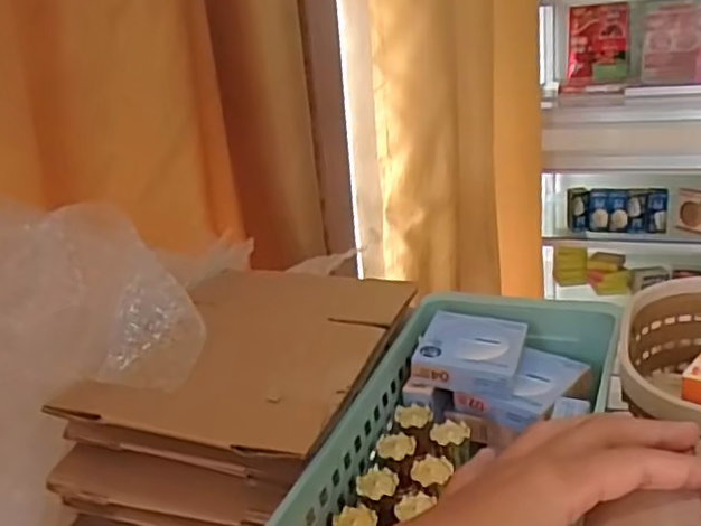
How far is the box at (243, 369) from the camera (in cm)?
46.0
